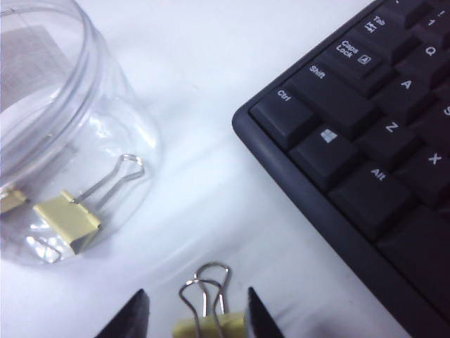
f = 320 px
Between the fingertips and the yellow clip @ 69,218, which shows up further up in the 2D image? The yellow clip @ 69,218.
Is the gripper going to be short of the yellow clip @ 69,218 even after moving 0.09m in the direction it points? Nope.
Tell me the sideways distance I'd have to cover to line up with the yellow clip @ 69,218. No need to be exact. Left by 0.06m.
